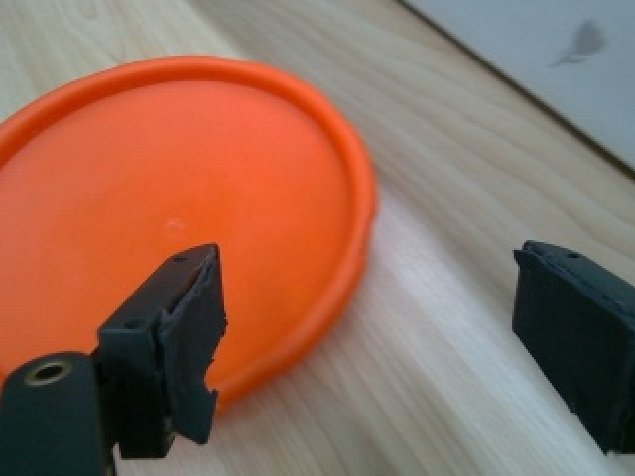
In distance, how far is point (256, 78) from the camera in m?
0.179

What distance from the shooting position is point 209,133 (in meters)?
0.175

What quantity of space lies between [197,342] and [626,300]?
73mm

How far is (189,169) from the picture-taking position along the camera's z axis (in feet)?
0.559

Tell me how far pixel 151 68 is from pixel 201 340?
147 mm

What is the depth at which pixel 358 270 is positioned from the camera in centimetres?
13.8

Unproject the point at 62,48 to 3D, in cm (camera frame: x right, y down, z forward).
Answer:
(-13.3, -9.9, 22.9)

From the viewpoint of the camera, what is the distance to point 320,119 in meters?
0.168

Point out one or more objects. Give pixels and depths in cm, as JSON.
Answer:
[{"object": "plate", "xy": [139, 209], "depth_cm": 16.4}]

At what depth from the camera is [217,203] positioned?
163mm

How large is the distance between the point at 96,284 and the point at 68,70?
0.446 ft

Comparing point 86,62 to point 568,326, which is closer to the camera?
point 568,326

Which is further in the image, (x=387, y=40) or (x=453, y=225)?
(x=387, y=40)

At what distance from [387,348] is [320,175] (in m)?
0.067

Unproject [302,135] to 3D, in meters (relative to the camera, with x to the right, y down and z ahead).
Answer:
(-0.006, -0.040, 0.170)

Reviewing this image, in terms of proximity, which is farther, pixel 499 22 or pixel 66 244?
pixel 499 22

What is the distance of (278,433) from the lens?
0.128 metres

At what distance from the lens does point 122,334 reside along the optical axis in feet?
0.207
